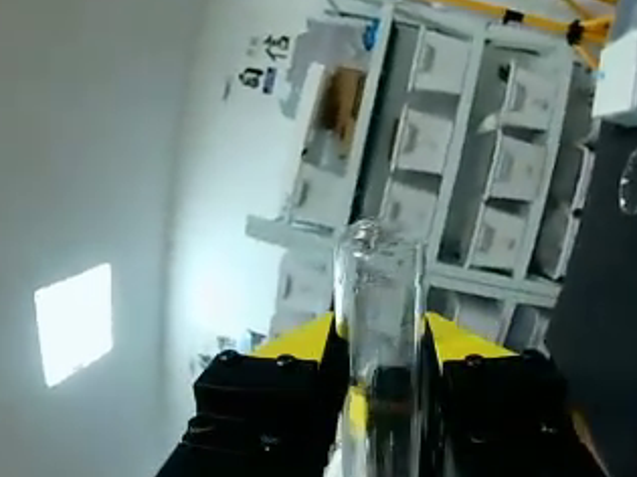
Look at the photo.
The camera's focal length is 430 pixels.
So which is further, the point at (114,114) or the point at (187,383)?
The point at (187,383) is deeper.

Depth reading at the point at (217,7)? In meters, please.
The point at (217,7) sits about 2.41 metres away.

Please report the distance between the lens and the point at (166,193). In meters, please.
2.75 metres from the camera.

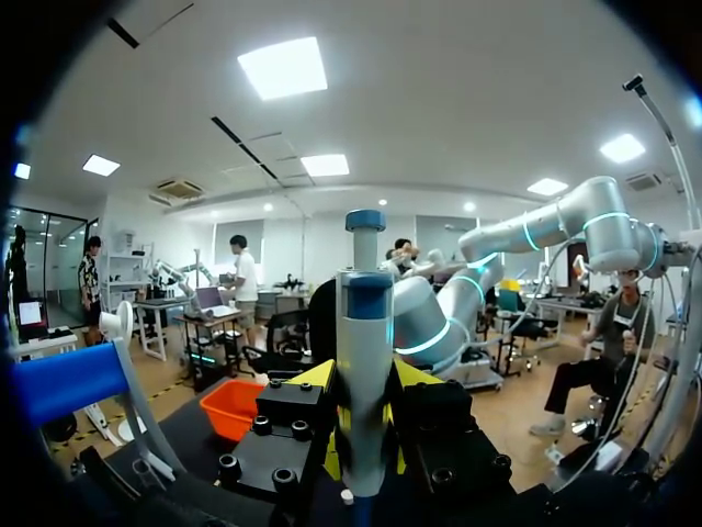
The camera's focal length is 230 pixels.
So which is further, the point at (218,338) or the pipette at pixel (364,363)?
The point at (218,338) is deeper.

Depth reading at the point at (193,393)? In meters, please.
The point at (193,393) sits about 1.55 metres away.

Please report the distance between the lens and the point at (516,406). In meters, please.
1.44 metres from the camera.

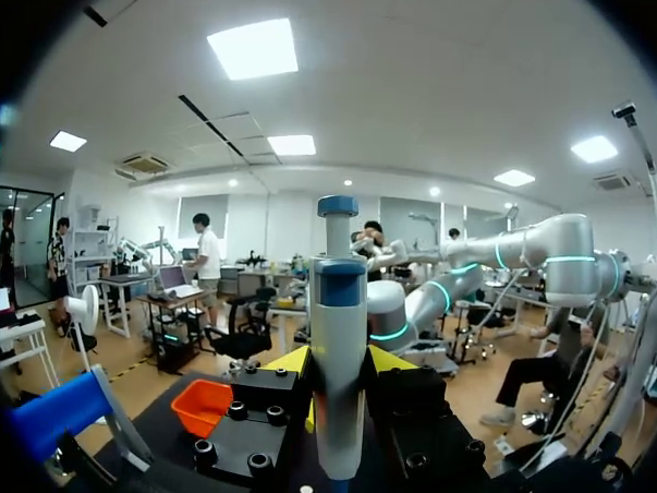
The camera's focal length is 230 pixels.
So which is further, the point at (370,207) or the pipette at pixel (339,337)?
The point at (370,207) is deeper.

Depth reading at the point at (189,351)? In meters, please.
The point at (189,351) sits about 2.06 metres away.

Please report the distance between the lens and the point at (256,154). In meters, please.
3.29 metres from the camera.

